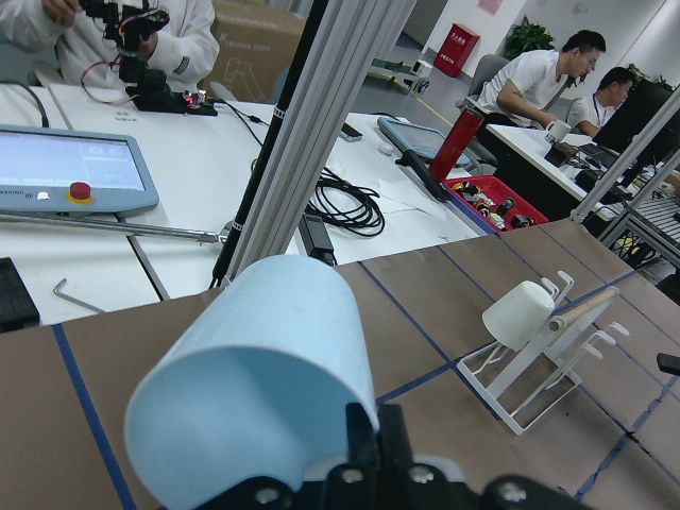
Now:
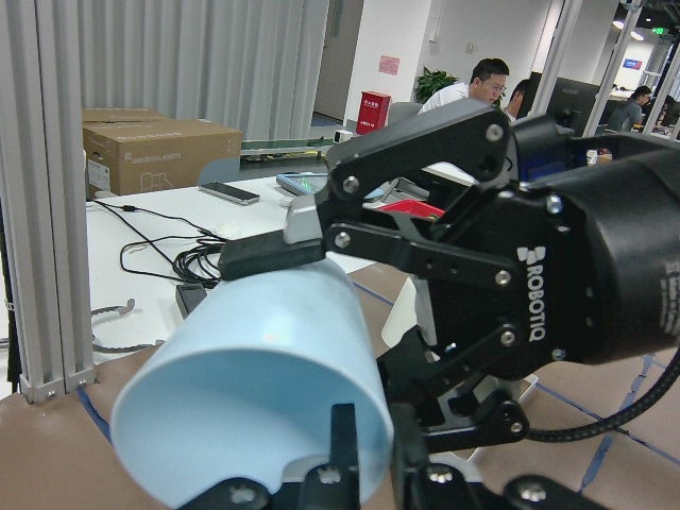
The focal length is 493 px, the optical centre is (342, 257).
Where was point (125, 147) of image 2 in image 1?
[223, 27]
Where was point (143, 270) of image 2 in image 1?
hidden
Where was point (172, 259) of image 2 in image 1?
hidden
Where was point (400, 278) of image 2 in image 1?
[483, 261]
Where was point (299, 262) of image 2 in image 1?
moved
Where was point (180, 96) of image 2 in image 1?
out of view
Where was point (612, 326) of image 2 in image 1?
moved
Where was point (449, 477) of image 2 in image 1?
on the gripper
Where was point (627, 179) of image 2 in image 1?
moved
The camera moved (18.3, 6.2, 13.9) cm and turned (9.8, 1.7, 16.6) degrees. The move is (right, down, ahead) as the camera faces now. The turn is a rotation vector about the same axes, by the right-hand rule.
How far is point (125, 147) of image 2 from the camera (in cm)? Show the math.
Same point in image 1: (223, 27)
Lens distortion: small
Without the rotation = (223, 27) rotated by (-9.8, -1.7, -16.6) degrees = (168, 163)
Shift in x = 168 - 125 = 43 px
Pixels from centre = 168 - 342 = -174 px
Depth = (focal length · move right - pixels from centre · move ahead) / shift = (493 · 18.3 - (-174) · 13.9) / 43 = (9021.9 - (-2418.6)) / 43 = 11440.5 / 43 = 266.1 cm
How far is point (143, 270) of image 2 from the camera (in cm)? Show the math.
Same point in image 1: hidden, so can't triangulate
Depth ≈ 94.2 cm
